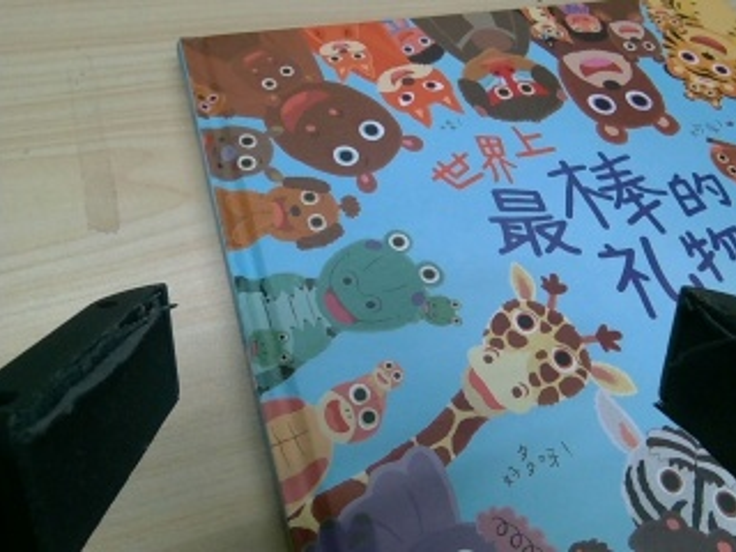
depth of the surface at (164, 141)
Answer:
207 millimetres
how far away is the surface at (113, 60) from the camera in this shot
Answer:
225 millimetres
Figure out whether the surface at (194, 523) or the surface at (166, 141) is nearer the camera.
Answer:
the surface at (194, 523)
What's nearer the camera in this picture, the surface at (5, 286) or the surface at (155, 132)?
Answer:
the surface at (5, 286)
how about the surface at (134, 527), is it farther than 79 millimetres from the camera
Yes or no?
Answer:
yes
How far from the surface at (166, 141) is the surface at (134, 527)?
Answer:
145 millimetres
